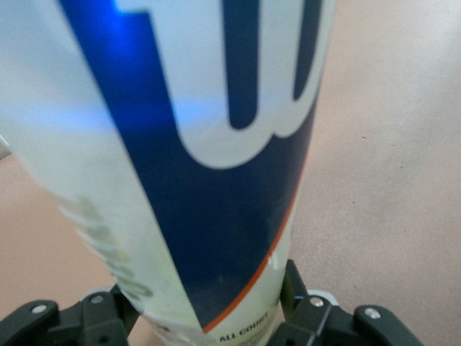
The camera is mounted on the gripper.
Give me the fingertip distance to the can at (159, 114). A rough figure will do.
About 14 cm.
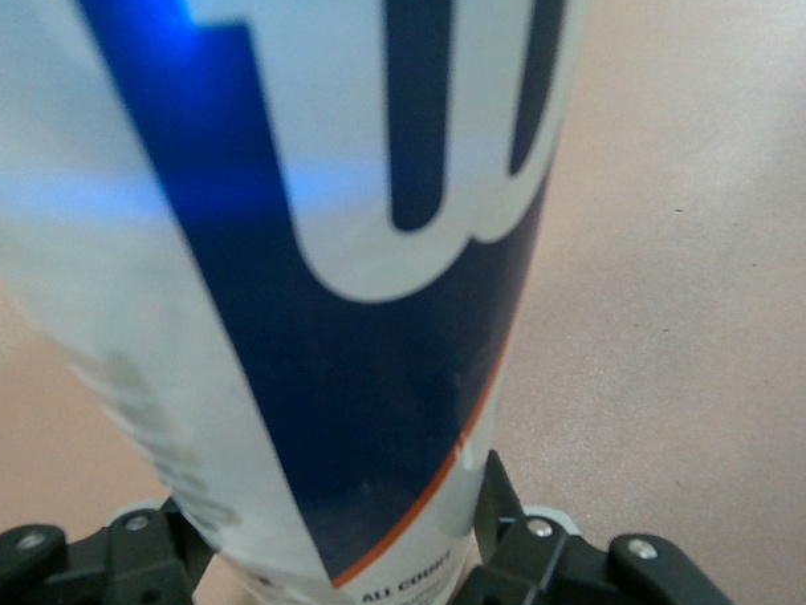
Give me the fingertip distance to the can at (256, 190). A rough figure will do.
About 14 cm.
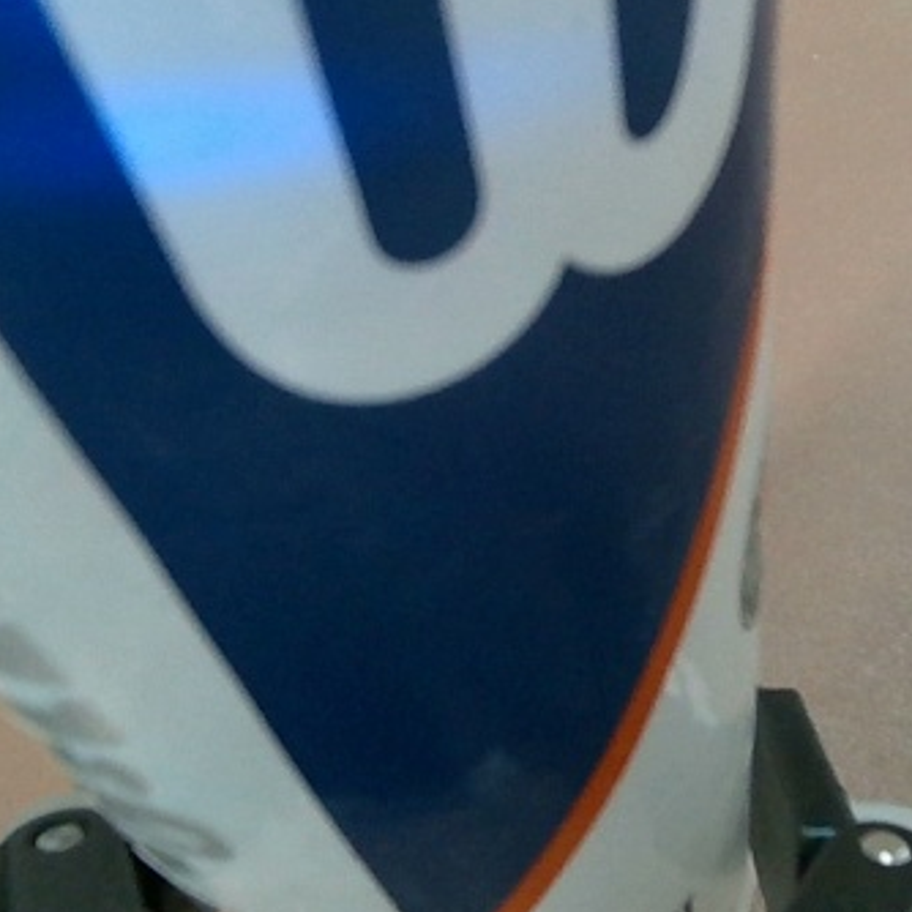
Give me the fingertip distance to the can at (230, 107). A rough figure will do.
About 14 cm.
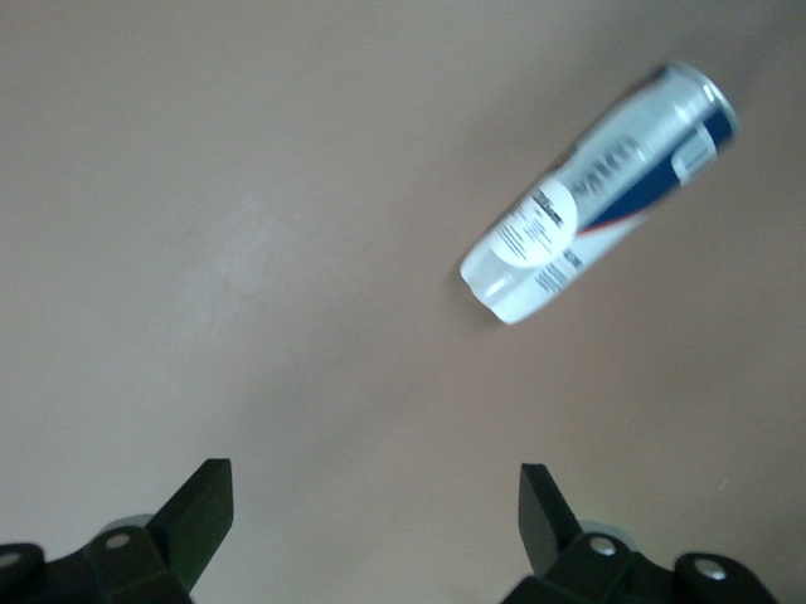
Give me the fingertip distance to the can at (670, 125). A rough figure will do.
About 31 cm.
